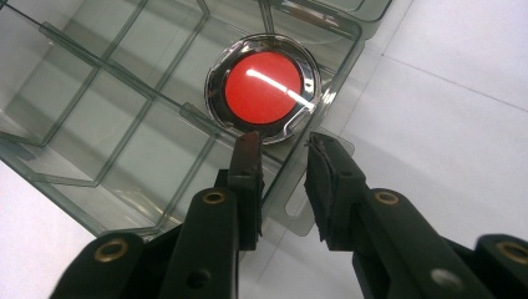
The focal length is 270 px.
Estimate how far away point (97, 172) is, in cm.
16.0
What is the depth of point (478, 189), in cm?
12.6
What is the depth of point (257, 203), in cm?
7.7
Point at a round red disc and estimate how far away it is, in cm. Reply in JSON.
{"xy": [264, 76], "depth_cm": 13.1}
